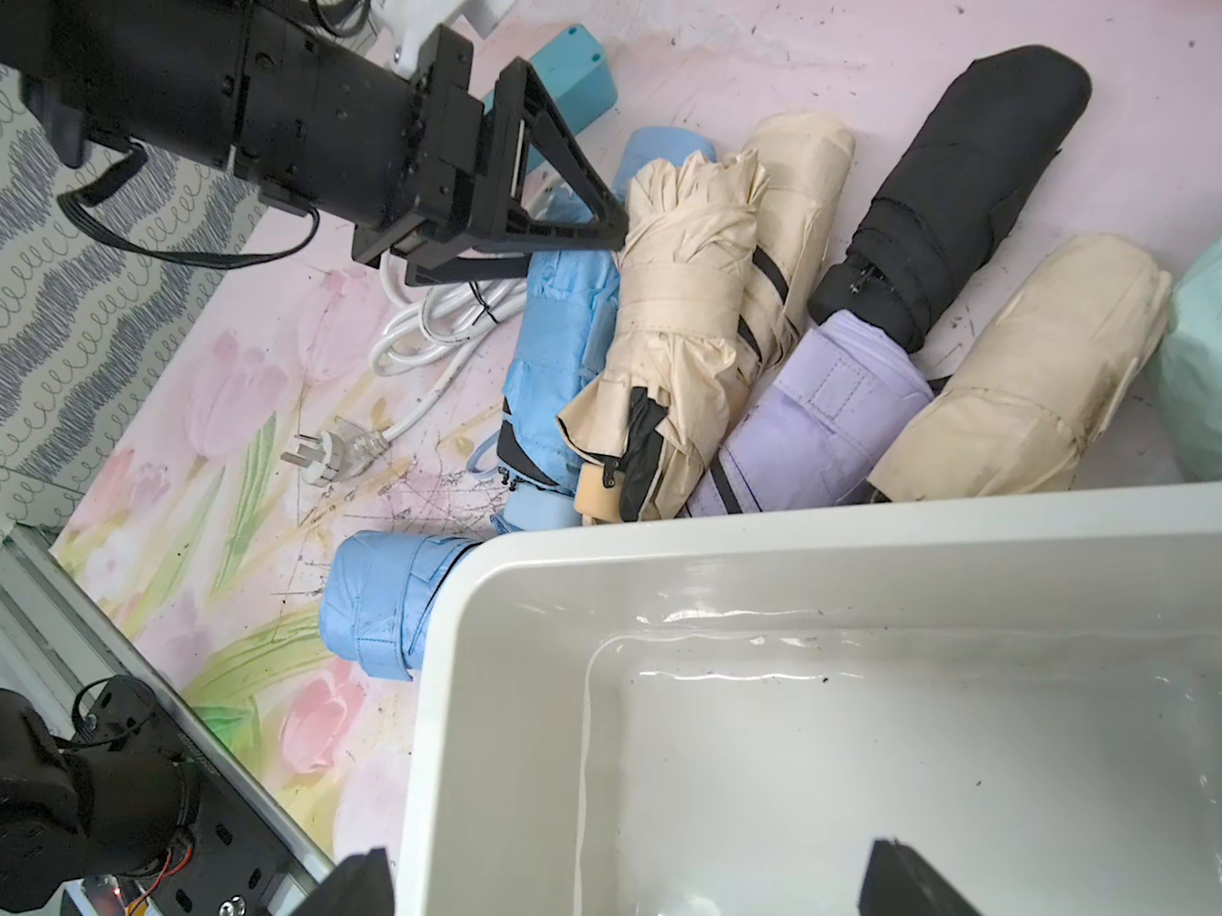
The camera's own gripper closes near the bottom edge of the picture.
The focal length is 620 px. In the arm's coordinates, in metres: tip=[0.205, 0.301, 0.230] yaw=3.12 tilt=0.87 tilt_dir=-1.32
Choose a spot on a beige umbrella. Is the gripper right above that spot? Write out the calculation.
Beige umbrella: pixel (1028, 401)
Spot straight below the gripper: (757, 819)
Error right in the picture ≈ 0.122 m
Error up in the picture ≈ 0.149 m
Picture right, in the arm's axes = (cos(yaw), sin(yaw)) = (cos(3.12), sin(3.12)) = (-1.000, 0.022)
Picture up, in the arm's axes = (-sin(yaw), cos(yaw)) = (-0.022, -1.000)
Move = error right × picture right + error up × picture up = 0.122 × (-1.000, 0.022) + 0.149 × (-0.022, -1.000) = (-0.125, -0.146) m
New position = tip + move = (0.205, 0.301) + (-0.125, -0.146) = (0.080, 0.155) m
Distance to move = √((-0.125)² + (-0.146)²) = 0.192 m
Lined up (within 0.02 m)? 0.192 ≥ 0.02, so no
